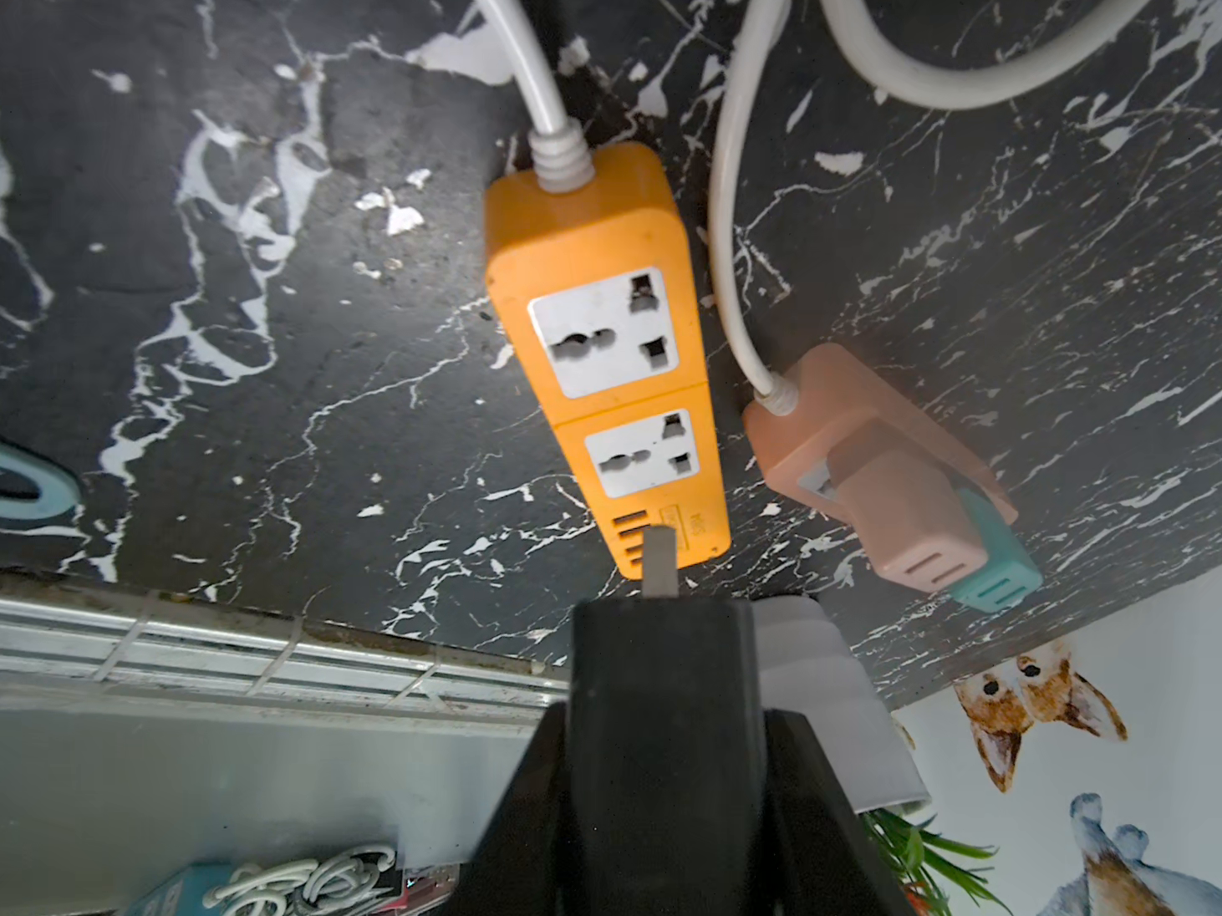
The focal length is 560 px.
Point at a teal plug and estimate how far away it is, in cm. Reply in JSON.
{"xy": [988, 591], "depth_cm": 20.9}
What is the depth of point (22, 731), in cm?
27.3
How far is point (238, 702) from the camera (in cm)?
30.4
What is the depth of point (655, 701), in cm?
7.6
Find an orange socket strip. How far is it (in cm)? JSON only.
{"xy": [587, 277], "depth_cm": 13.4}
